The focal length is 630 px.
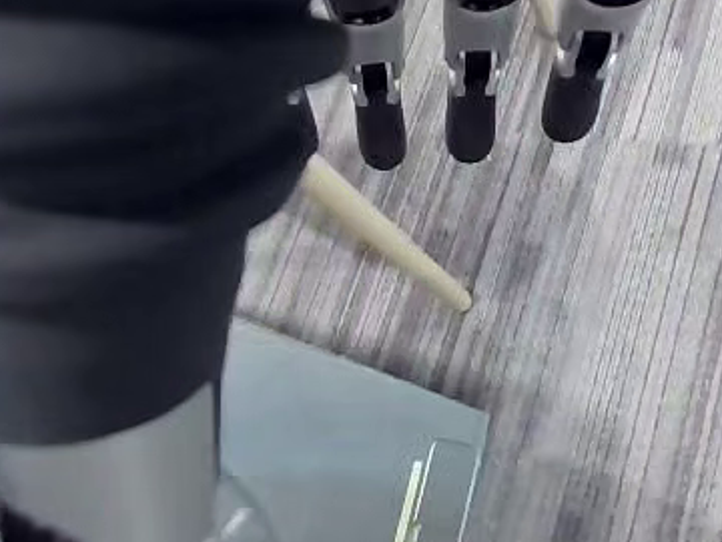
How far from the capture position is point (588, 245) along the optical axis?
55.5 centimetres

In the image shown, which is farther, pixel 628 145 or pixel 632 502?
pixel 628 145

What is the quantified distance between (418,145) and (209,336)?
0.636m

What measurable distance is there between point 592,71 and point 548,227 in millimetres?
446

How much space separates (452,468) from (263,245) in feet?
1.237

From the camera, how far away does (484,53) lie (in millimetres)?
158

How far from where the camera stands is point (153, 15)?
48 millimetres

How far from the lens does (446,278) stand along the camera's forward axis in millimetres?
545

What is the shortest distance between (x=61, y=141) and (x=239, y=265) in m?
0.025

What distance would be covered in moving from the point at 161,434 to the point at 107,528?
0.049ft

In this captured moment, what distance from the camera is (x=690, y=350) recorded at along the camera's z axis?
49.1 cm

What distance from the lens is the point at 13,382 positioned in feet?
0.207

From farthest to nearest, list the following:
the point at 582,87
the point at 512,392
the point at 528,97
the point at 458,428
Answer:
1. the point at 528,97
2. the point at 512,392
3. the point at 458,428
4. the point at 582,87

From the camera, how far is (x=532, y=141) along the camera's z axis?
622mm

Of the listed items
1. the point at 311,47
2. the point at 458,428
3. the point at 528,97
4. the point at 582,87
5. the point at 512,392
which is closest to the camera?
the point at 311,47

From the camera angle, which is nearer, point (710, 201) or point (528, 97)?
point (710, 201)

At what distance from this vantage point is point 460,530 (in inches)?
19.02

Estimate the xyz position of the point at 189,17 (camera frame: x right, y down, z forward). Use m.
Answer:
(-0.014, -0.020, 0.050)

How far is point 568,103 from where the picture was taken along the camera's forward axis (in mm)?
160

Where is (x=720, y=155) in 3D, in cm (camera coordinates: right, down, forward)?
(30.3, -9.7, 53.0)

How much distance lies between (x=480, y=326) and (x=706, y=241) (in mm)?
197

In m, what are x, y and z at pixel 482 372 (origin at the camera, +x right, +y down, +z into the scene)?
(0.107, 0.089, 0.558)

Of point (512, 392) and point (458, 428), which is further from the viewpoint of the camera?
point (512, 392)
